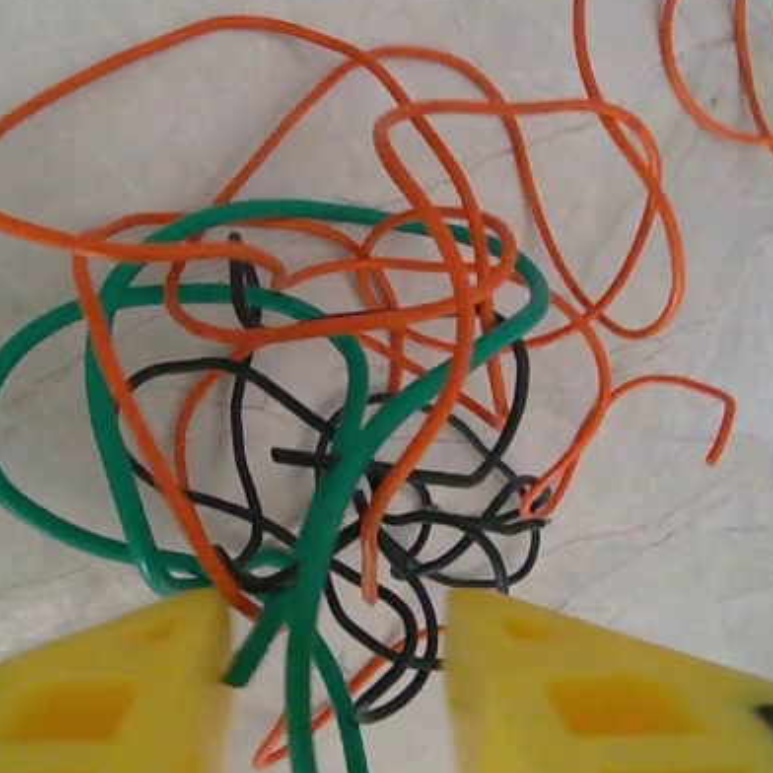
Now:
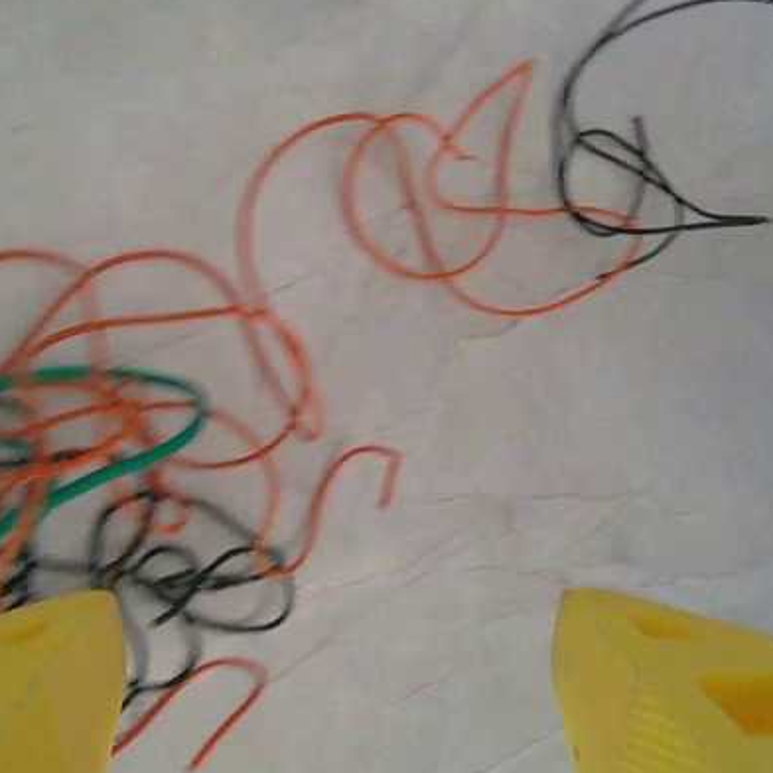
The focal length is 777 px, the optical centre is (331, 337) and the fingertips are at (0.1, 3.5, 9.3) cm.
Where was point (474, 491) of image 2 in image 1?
[744, 432]
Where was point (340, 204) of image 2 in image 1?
[654, 21]
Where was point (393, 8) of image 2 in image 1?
out of view
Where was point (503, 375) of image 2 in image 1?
out of view
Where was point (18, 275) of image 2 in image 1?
[249, 55]
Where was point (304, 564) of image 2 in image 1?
[554, 511]
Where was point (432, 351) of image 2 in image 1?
[728, 244]
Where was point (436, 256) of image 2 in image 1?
[758, 112]
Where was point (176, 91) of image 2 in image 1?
out of view
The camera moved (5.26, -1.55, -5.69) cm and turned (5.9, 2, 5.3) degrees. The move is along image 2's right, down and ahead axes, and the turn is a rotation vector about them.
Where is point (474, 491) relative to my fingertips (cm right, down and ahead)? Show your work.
Same point in image 1: (744, 432)
Lens distortion: small
Corrected for the turn = (744, 432) rotated by (-5.9, -2, -5.3) degrees = (726, 474)
Disparity in x = 726 - 474 = 252 px
Pixels from centre = 726 - 331 = 395 px
Depth = (focal length * move right - pixels from centre * move ahead) / disparity = (777 * 5.26 - 395 * (-5.69)) / 252 = (4087.02 - (-2247.55)) / 252 = 6334.57 / 252 = 25.1 cm
Right of the camera = (x - centre x) * depth / focal length = (474 - 331) * 25.1 / 777 = 4.6 cm
Down from the camera = (y - centre y) * depth / focal length = (491 - 337) * 25.1 / 777 = 5.0 cm
From the fingertips = (right, down, depth) - fingertips = (4.6, 5.0, 25.1) - (0.1, 3.5, 9.3) = (4.5, 1.5, 15.8) cm
If I closed now, would that point be between the fingertips? no
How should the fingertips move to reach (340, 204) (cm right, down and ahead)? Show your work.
Same point in image 1: (654, 21)
Lens distortion: small
Corrected for the turn = (654, 21) rotated by (-5.9, -2, -5.3) degrees = (586, 89)
Disparity in x = 586 - 340 = 246 px
Pixels from centre = 586 - 331 = 255 px
Depth = (focal length * move right - pixels from centre * move ahead) / disparity = (777 * 5.26 - 255 * (-5.69)) / 246 = (4087.02 - (-1450.95)) / 246 = 5537.97 / 246 = 22.5 cm
Right of the camera = (x - centre x) * depth / focal length = (340 - 331) * 22.5 / 777 = 0.3 cm
Down from the camera = (y - centre y) * depth / focal length = (204 - 337) * 22.5 / 777 = -3.9 cm
From the fingertips = (right, down, depth) - fingertips = (0.3, -3.9, 22.5) - (0.1, 3.5, 9.3) = (0.2, -7.4, 13.2) cm
If I closed now, would that point be between the fingertips? no
